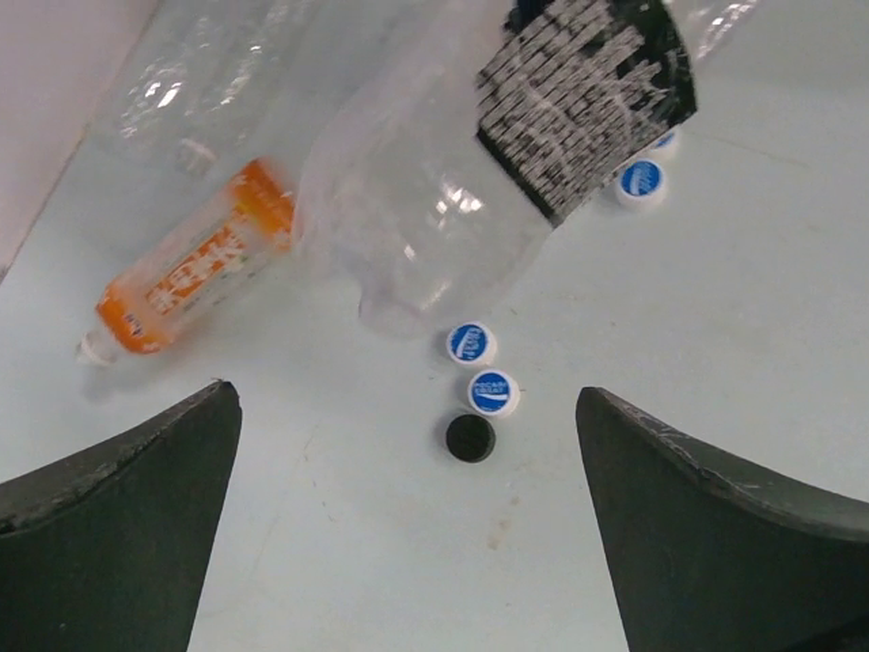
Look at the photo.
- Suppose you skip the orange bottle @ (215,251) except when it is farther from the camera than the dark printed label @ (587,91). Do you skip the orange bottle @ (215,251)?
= no
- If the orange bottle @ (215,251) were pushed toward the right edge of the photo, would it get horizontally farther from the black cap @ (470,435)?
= no
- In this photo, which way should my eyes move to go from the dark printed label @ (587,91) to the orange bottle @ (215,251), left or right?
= left
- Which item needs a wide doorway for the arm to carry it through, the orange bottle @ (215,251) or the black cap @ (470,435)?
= the orange bottle
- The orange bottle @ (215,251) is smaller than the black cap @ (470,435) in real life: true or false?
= false
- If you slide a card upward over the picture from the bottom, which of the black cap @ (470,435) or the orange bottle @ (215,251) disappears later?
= the orange bottle
